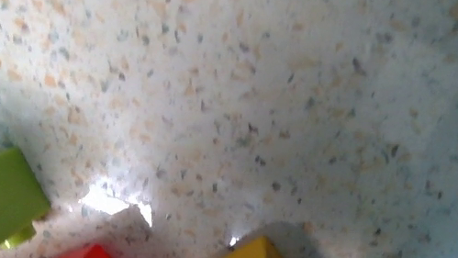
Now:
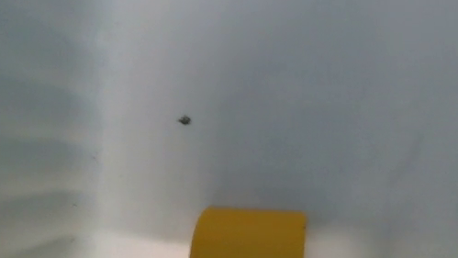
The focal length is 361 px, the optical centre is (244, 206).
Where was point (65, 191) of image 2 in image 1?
out of view
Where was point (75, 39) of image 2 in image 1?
out of view
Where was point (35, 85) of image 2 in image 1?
out of view
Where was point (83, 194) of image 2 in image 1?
out of view
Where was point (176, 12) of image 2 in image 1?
out of view
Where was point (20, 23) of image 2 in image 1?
out of view
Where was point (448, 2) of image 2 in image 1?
out of view
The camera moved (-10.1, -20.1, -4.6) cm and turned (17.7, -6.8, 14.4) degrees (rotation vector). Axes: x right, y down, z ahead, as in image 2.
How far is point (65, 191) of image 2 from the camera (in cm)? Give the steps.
Match in image 1: out of view, so can't triangulate
Depth ~ 11.3 cm
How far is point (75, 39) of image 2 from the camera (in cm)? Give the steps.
Match in image 1: out of view, so can't triangulate
Depth ~ 10.5 cm
